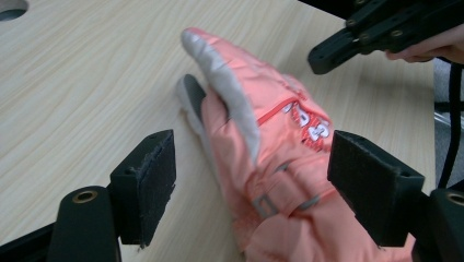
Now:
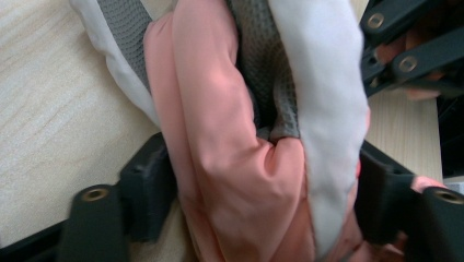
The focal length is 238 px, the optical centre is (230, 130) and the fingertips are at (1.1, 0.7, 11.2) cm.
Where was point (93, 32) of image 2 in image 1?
[182, 105]
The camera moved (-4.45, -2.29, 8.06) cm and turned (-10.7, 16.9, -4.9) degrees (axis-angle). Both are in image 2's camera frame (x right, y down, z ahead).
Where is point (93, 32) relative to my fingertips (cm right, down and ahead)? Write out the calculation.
Same point in image 1: (182, 105)
Lens distortion: small, but the shift is too small to rely on once the turn is undone
Depth ≈ 7.9 cm
Right of the camera = (x - centre x) × depth / focal length = (93 - 230) × 7.9 / 238 = -4.5 cm
Down from the camera = (y - centre y) × depth / focal length = (32 - 130) × 7.9 / 238 = -3.3 cm
From the fingertips = (right, down, depth) - fingertips = (-4.5, -3.3, 7.9) - (1.1, 0.7, 11.2) = (-5.6, -4.0, -3.3) cm
Between the fingers? no
